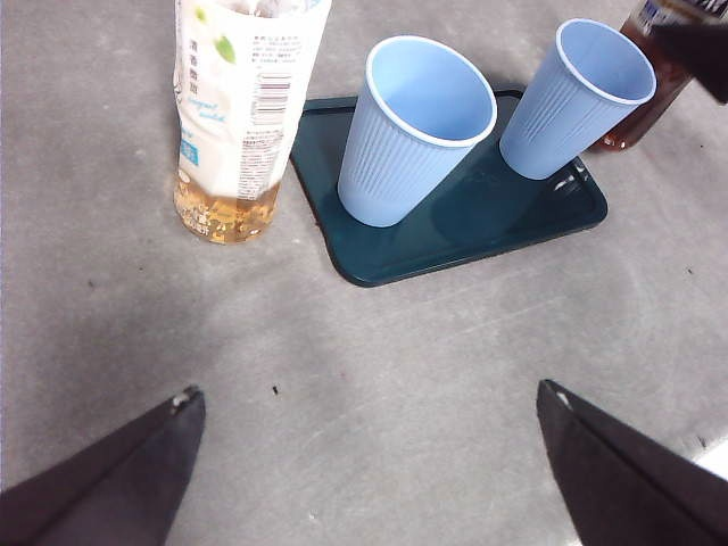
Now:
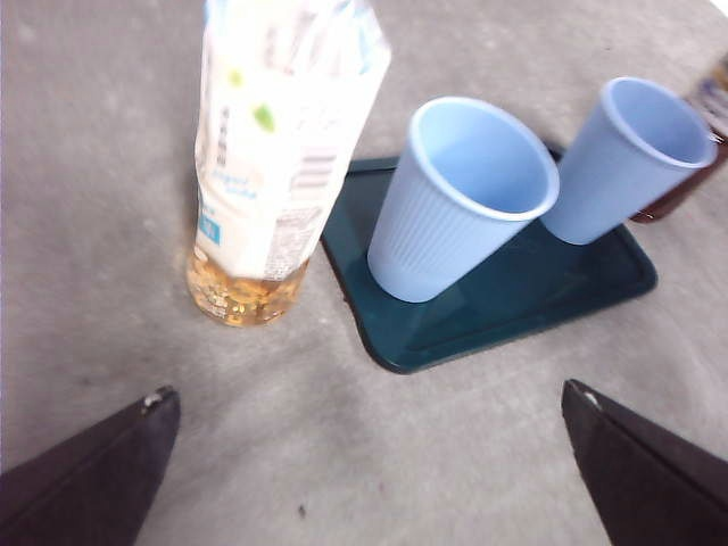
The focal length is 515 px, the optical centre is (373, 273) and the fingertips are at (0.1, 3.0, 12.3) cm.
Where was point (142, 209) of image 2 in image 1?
[134, 140]
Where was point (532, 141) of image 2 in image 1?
[477, 76]
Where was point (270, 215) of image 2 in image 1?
[237, 137]
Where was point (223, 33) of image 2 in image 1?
out of view
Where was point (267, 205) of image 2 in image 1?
[234, 128]
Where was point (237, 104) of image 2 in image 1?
[203, 37]
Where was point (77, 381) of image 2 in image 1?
[85, 284]
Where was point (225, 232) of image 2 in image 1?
[202, 154]
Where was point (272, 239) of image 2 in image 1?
[241, 159]
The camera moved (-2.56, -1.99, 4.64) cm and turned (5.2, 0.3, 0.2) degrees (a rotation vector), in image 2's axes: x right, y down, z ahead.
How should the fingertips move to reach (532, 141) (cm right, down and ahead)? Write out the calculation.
In image 1: (477, 76)
Lens distortion: small
With the camera's turn undone = (477, 76) rotated by (-5.2, -0.3, -0.2) degrees = (471, 128)
Parallax in x = 471 − 532 = -61 px
Pixels from centre = 471 − 373 = 98 px
Depth = (focal length × move right − pixels from centre × move ahead) / parallax = (515 × (-2.56) − 98 × 4.64) / (-61) = (-1318.4 − 454.72) / (-61) = -1773.12 / (-61) = 29.1 cm
Right of the camera = (x − centre x) × depth / focal length = (532 − 373) × 29.1 / 515 = 9.0 cm
Down from the camera = (y − centre y) × depth / focal length = (141 − 273) × 29.1 / 515 = -7.5 cm
From the fingertips = (right, down, depth) − fingertips = (9.0, -7.5, 29.1) − (0.1, 3.0, 12.3) = (8.9, -10.5, 16.8) cm
If I closed now, would that point be between the fingertips? no
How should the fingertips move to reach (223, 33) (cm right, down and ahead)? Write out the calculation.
In image 1: out of view, so can't triangulate
Depth ≈ 16.6 cm
Right of the camera = (x − centre x) × depth / focal length = (223 − 373) × 16.6 / 515 = -4.8 cm
Down from the camera = (y − centre y) × depth / focal length = (33 − 273) × 16.6 / 515 = -7.7 cm
From the fingertips = (right, down, depth) − fingertips = (-4.8, -7.7, 16.6) − (0.1, 3.0, 12.3) = (-4.9, -10.7, 4.3) cm
If I closed now, would that point be between the fingertips? no
